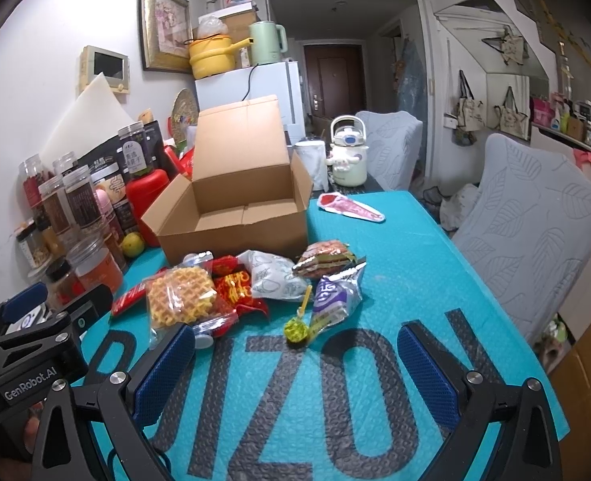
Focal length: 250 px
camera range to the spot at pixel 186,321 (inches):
9.2
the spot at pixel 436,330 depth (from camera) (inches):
9.4
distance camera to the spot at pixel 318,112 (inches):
138.4
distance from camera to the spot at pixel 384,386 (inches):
7.7
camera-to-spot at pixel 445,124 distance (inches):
61.4
